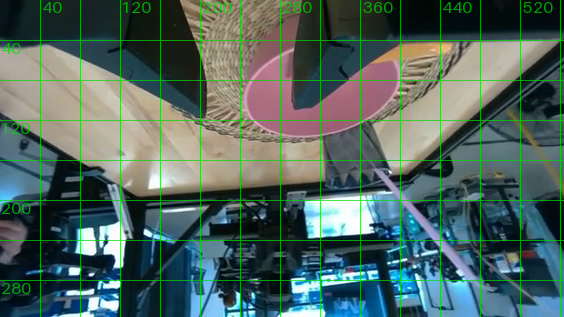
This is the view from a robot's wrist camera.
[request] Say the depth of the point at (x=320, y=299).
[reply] 145.0 cm
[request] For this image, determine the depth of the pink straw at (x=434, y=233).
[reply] 27.4 cm
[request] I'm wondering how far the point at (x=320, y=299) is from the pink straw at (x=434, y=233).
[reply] 135.1 cm
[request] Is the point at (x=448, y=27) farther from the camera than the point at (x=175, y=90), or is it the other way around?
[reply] the point at (x=175, y=90)
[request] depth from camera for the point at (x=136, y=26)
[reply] 6.1 cm
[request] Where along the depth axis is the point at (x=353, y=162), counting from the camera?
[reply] 35.8 cm
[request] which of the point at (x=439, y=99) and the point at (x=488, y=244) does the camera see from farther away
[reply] the point at (x=488, y=244)
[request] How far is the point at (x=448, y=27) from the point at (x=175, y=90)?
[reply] 6.8 cm
